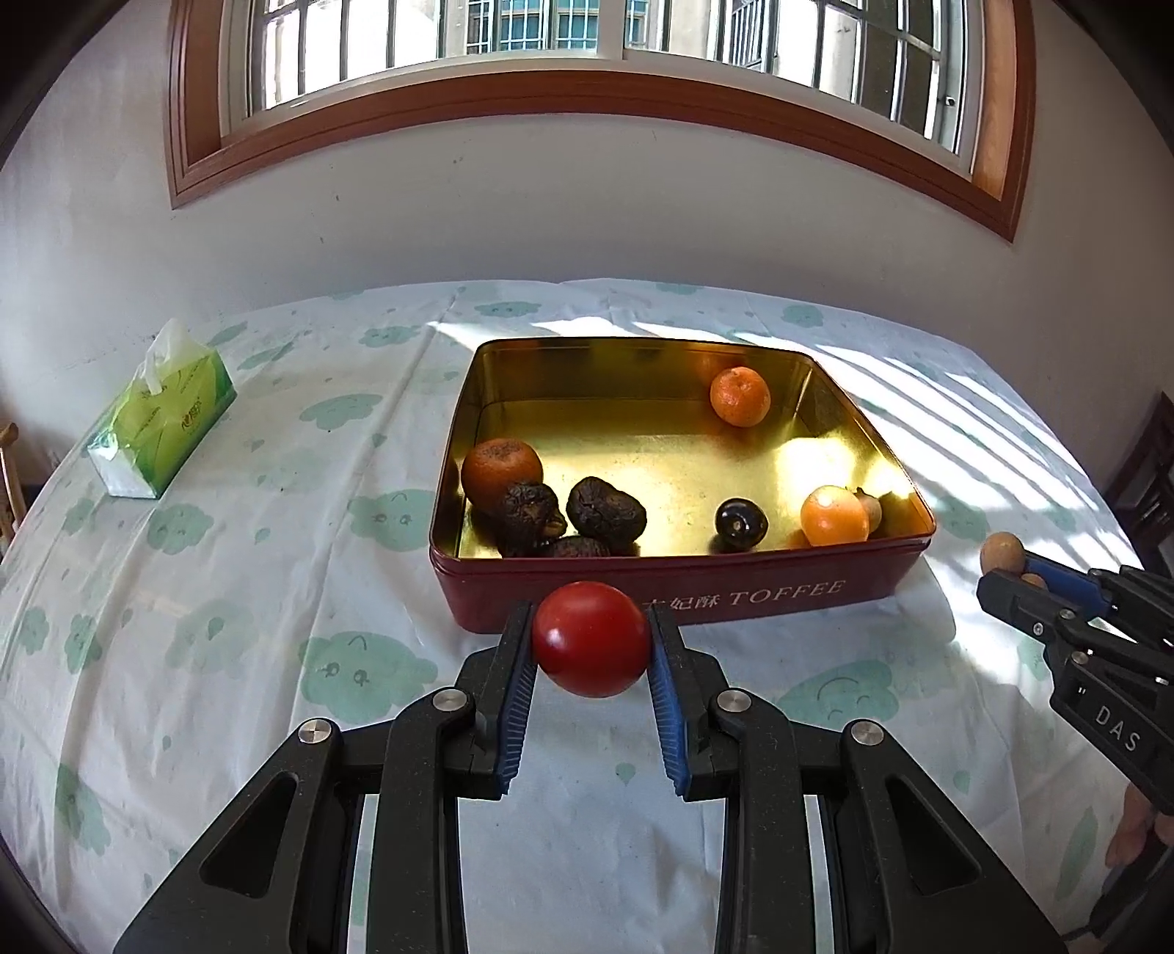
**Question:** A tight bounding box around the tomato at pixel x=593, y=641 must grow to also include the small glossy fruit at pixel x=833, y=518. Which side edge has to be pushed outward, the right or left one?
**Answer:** right

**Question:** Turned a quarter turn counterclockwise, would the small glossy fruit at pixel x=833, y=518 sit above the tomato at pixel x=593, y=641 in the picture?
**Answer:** yes

